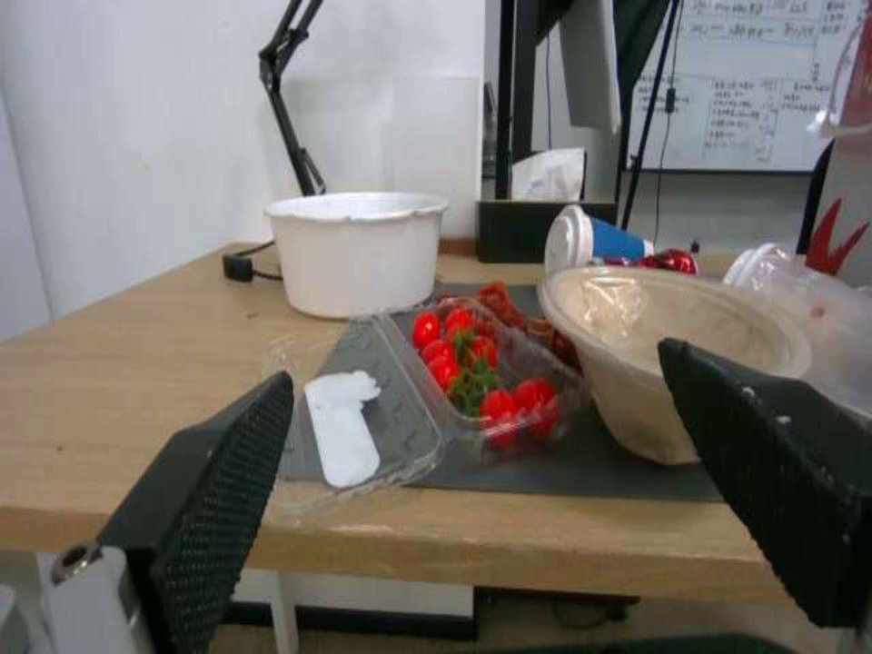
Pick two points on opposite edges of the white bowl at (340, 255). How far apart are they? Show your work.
Real size ≈ 18.3 cm
Edges: (279, 257), (436, 252)
Apparent size = √((436 - 279)² + (257 - 252)²) = 157 px
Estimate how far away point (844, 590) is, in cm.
6.8
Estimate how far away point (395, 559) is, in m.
0.235
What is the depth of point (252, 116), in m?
0.835
